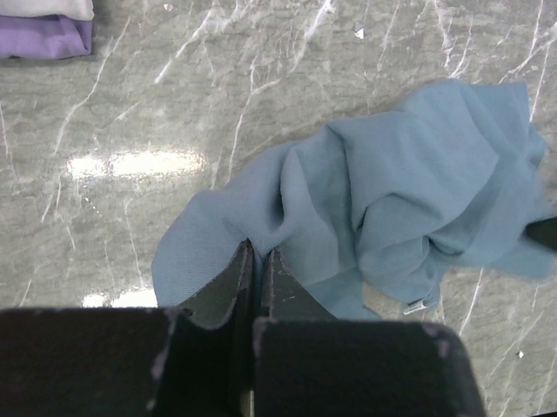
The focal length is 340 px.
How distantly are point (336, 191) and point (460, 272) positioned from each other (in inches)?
7.21

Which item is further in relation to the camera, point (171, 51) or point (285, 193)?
point (171, 51)

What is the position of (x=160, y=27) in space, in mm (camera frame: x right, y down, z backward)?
(-100, -158, -290)

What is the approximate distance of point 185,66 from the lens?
11.63 inches

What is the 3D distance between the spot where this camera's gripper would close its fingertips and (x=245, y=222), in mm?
15

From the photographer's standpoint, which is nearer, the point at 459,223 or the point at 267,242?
the point at 267,242

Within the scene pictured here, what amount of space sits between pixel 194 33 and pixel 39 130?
15.3cm

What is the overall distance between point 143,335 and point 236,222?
0.123m

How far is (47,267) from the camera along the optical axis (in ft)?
0.917

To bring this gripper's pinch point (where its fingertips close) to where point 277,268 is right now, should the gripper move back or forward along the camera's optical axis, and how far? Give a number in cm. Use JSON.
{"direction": "back", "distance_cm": 3.8}

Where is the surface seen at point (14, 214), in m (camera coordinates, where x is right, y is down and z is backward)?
(-0.213, 0.003, -0.273)

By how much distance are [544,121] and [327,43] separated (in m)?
0.257

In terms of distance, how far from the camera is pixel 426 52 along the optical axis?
33.9cm

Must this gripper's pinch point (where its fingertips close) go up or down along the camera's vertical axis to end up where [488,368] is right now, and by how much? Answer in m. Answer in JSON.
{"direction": "down", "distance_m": 0.154}

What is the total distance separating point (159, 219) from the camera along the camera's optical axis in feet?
0.970

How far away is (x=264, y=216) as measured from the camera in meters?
0.157

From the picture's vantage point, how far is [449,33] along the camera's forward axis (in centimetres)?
34.3

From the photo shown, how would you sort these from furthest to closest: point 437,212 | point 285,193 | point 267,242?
point 437,212 → point 285,193 → point 267,242

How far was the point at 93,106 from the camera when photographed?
282mm

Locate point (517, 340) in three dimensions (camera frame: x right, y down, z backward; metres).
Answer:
(0.265, 0.144, -0.371)

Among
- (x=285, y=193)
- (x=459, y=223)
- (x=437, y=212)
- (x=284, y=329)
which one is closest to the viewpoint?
(x=284, y=329)

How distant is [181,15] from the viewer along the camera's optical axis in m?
0.293

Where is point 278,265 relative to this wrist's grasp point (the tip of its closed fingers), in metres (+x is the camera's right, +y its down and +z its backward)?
(0.006, 0.001, 0.036)

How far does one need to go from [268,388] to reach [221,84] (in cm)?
30.5

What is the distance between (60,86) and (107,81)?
0.037 metres

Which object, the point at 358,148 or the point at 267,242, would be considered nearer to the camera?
the point at 267,242

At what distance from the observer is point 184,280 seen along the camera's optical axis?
6.34 inches
